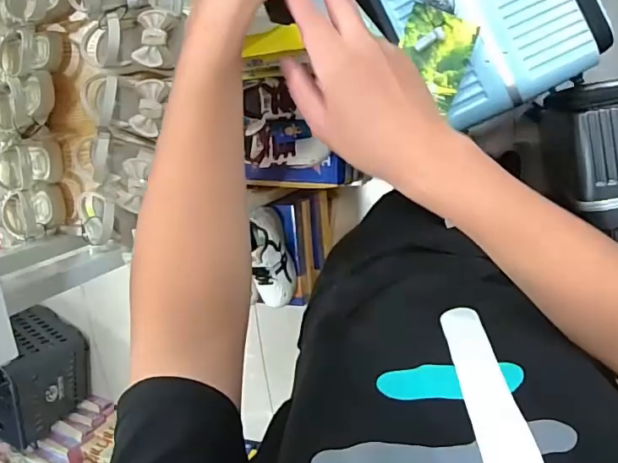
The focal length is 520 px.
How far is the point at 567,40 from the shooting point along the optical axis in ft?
1.90

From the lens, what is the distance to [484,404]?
308mm

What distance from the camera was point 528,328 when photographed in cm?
36.5

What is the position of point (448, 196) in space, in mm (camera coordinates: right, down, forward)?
(89, -22, 324)

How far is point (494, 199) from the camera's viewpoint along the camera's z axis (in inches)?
12.37

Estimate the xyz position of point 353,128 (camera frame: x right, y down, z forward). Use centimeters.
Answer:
(2.8, -6.6, 33.1)

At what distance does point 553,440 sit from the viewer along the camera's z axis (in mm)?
255

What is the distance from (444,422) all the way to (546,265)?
12.0 cm

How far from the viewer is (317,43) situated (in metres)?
0.32

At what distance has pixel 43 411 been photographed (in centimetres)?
165.1

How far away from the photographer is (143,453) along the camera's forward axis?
0.878 feet

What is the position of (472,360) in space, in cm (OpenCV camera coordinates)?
(11.3, 9.5, 35.7)

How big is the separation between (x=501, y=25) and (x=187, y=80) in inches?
18.34

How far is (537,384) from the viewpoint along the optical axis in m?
0.31
